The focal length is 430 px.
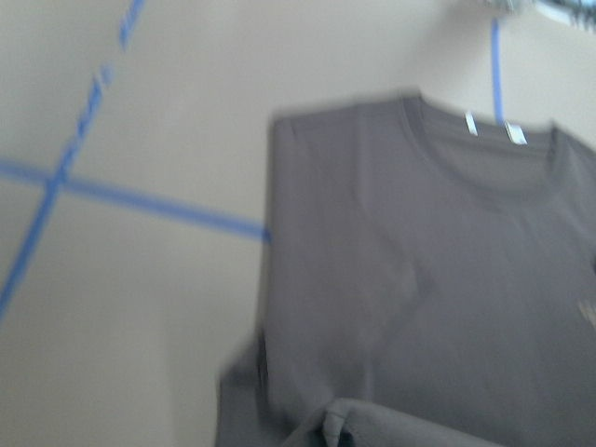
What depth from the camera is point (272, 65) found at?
17.86 inches

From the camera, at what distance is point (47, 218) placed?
1.090ft

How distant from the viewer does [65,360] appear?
292 millimetres

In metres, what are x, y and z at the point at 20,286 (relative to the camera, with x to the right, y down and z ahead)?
(-0.198, 0.043, 0.307)

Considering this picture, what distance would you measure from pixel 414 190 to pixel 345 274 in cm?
11.4

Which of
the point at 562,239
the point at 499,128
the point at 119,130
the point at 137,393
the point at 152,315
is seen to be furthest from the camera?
the point at 499,128

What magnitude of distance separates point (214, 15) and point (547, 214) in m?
0.404

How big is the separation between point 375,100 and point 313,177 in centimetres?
12.7

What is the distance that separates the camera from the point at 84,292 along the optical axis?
1.029 feet

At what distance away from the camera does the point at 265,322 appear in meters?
0.326

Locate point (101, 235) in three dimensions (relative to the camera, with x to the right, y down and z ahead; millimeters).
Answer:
(-152, 7, 335)

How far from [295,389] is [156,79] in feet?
1.014

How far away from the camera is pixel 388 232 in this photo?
0.375 metres

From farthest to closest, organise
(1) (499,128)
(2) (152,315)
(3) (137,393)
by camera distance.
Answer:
(1) (499,128)
(2) (152,315)
(3) (137,393)

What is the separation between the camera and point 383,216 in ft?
1.248

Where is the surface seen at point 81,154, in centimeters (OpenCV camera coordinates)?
(-18.2, -6.0, 36.3)

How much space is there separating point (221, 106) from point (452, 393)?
0.323 m

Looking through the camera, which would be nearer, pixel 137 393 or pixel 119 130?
pixel 137 393

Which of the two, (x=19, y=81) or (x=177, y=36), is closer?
(x=19, y=81)

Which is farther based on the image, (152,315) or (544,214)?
(544,214)

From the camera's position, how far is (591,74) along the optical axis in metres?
0.550

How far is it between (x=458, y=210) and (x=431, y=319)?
0.112 meters

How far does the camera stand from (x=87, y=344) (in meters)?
0.299
